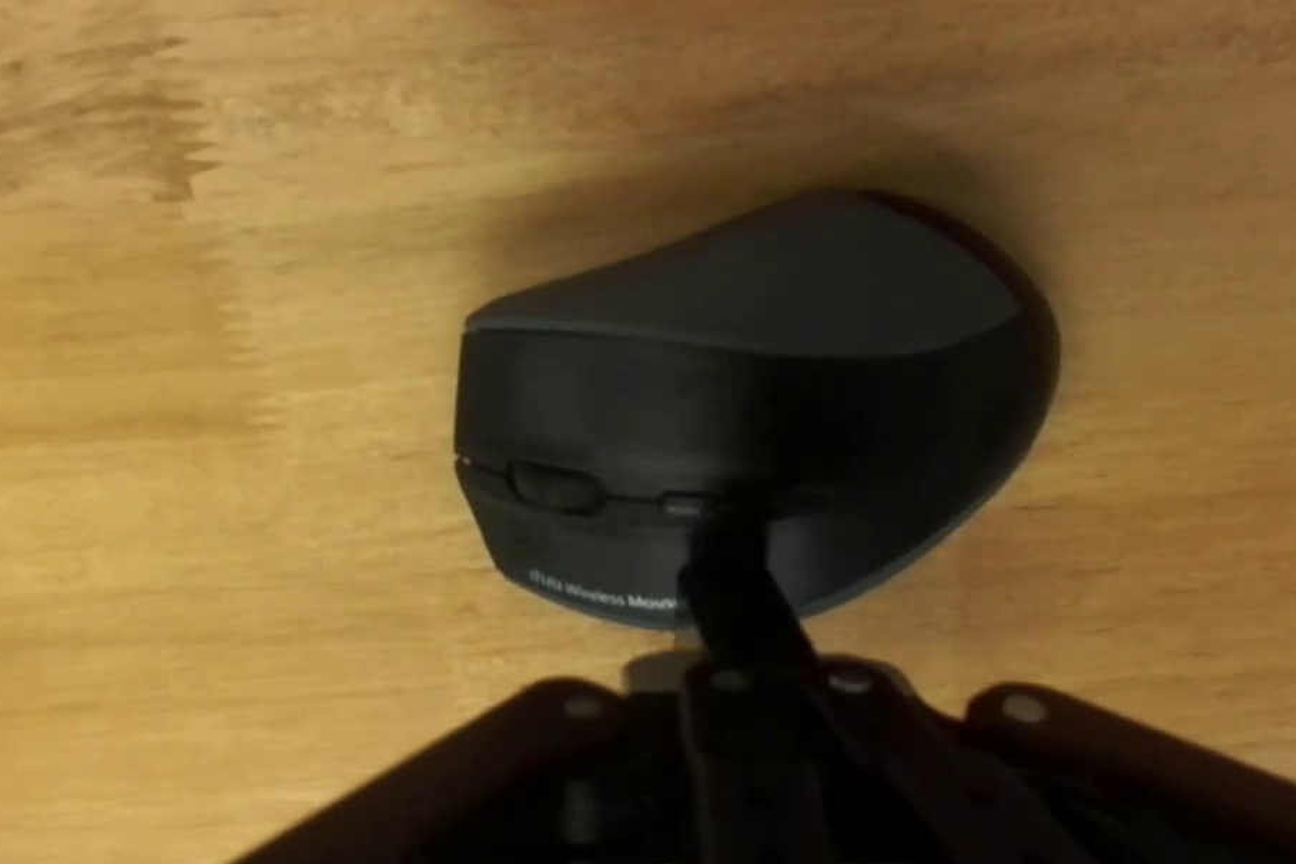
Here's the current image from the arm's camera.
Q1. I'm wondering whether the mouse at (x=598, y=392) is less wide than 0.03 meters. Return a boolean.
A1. false

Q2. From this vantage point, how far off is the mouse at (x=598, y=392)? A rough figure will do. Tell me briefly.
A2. 0.16 meters.

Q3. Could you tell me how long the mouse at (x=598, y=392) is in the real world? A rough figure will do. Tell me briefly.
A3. I'd say 0.10 meters.

